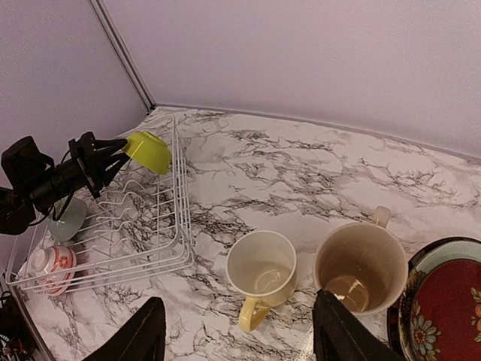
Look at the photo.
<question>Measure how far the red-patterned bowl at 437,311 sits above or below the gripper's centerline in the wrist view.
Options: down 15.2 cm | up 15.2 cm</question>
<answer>down 15.2 cm</answer>
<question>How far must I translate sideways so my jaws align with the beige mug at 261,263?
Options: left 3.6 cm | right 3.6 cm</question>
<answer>right 3.6 cm</answer>
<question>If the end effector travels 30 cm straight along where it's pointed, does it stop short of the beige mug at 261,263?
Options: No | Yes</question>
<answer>No</answer>
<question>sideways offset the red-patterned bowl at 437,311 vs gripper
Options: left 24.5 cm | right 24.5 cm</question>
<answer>right 24.5 cm</answer>
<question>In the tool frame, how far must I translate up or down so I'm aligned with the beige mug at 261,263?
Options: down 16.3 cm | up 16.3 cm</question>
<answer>down 16.3 cm</answer>
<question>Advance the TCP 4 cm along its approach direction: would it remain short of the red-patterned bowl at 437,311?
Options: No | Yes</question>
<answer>Yes</answer>
